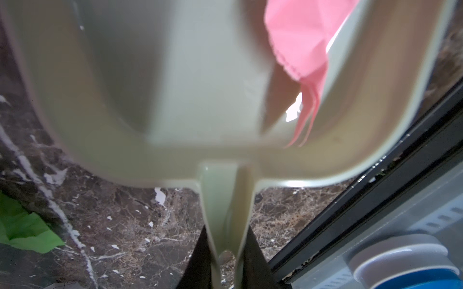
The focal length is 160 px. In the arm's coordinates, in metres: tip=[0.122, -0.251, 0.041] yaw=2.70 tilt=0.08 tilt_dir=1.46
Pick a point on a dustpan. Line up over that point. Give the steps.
Dustpan: pixel (153, 81)
Spot straight below the gripper: (224, 187)
Gap right in the image: about -0.031 m
Gap up in the image: about 0.075 m
Image right, in the arm's axes = (cos(yaw), sin(yaw)) = (cos(2.70), sin(2.70)) = (-0.904, 0.427)
Image up, in the arm's axes = (-sin(yaw), cos(yaw)) = (-0.427, -0.904)
Move = gap right * image right + gap up * image up = -0.031 * (-0.904, 0.427) + 0.075 * (-0.427, -0.904) = (-0.004, -0.081) m
Goal = tip + move = (0.122, -0.251) + (-0.004, -0.081) = (0.118, -0.332) m
Distance to move = sqrt((-0.004)^2 + (-0.081)^2) = 0.081 m
Lined up already (within 0.02 m)? 0.081 >= 0.02, so no
